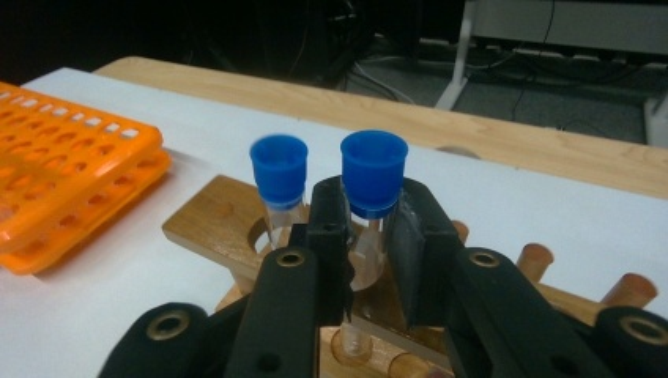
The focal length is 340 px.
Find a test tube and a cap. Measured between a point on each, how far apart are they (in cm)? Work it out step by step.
Test tube: pixel (279, 151), depth ≈ 9.8 cm
Cap: pixel (374, 150), depth ≈ 7.1 cm
Offset across the image ≈ 2.4 cm
Depth offset = 9.8 - 7.1 = 2.7 cm
Distance = √(offset across the image² + depth offset²) = √(2.4² + 2.7²) = 3.6 cm
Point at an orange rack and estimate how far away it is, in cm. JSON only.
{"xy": [84, 158], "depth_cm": 23.8}
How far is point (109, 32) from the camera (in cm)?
119.4
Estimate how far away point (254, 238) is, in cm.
12.8
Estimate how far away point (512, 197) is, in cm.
24.6
